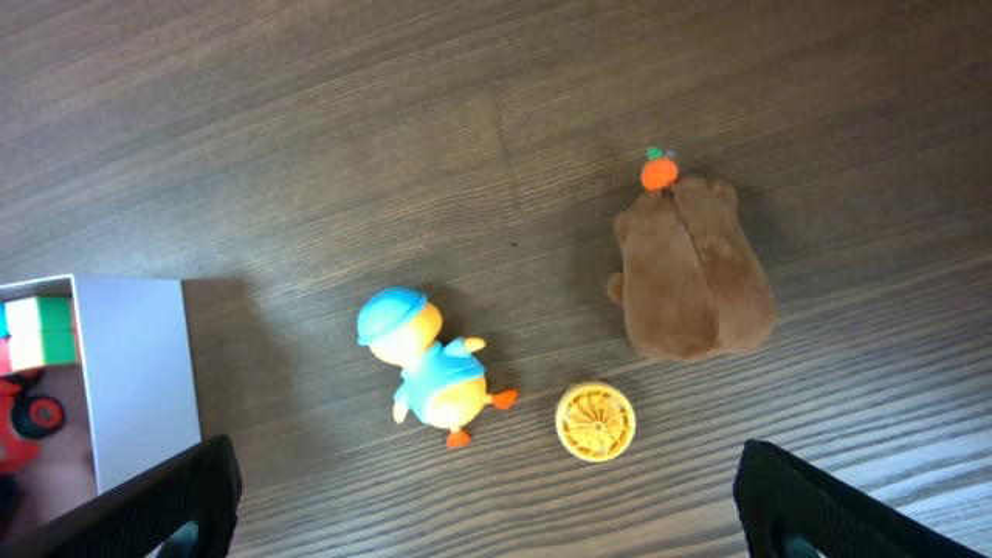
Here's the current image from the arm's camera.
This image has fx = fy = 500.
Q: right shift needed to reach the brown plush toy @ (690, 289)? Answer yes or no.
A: Yes.
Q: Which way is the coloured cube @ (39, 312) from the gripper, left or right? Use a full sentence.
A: From the hand's current position, the coloured cube @ (39, 312) is to the left.
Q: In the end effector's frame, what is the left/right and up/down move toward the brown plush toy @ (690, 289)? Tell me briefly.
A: The gripper should go 105 mm right and 45 mm down.
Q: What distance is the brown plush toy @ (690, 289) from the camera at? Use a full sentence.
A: From the lens, the brown plush toy @ (690, 289) is about 267 mm away.
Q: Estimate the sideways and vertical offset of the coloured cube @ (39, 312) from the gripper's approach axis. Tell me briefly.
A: It's 311 mm left and 92 mm down.
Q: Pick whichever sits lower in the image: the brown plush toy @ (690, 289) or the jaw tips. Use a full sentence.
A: The jaw tips are lower in the image.
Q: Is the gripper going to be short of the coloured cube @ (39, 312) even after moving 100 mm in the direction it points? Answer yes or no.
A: Yes.
